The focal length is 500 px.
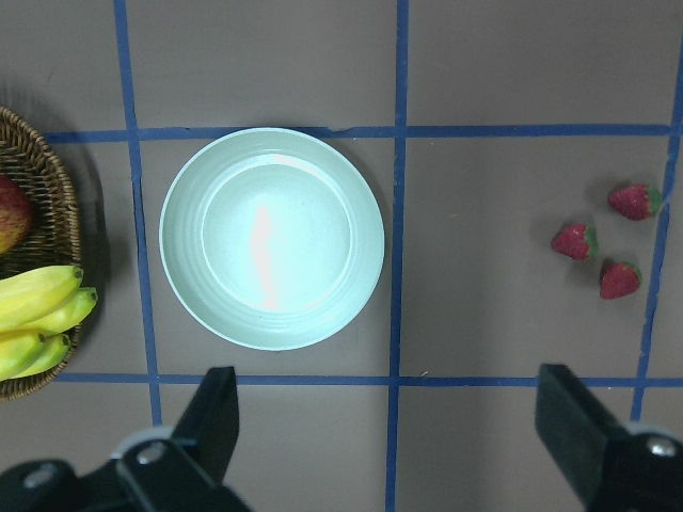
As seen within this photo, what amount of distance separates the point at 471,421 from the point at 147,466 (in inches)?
17.68

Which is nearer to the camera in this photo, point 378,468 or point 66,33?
point 66,33

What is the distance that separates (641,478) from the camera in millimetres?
90

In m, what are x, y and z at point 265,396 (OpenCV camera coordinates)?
(-0.084, 0.141, 0.496)

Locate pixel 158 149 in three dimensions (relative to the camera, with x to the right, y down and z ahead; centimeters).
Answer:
(-17.0, -9.3, 44.5)

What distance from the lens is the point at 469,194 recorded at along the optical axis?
44.7 cm

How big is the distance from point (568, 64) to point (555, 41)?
2.2 centimetres

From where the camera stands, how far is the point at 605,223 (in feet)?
1.475

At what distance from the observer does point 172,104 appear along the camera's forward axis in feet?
1.431

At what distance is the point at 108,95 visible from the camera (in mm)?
436

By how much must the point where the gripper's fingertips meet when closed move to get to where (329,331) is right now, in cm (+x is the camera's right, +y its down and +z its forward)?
(-3.0, 3.2, 29.8)

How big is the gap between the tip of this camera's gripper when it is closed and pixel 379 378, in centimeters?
33.9

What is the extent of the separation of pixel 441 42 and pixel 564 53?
0.104 meters

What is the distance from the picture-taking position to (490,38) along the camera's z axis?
418mm

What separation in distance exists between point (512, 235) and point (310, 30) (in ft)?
0.825

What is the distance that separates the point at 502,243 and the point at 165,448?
1.307ft

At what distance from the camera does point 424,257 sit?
460mm

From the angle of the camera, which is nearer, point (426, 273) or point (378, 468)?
point (426, 273)

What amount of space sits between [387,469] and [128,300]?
30.8cm

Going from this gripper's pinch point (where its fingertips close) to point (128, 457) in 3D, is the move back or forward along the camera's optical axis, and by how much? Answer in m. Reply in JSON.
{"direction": "back", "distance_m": 0.062}

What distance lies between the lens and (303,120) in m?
0.436

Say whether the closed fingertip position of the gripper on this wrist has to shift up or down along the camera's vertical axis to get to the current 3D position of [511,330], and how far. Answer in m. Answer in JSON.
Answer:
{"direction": "down", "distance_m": 0.033}

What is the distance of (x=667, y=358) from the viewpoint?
1.563 ft

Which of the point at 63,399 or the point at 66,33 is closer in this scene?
the point at 66,33

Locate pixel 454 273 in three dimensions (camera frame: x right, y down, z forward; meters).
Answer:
(0.096, 0.018, 0.463)
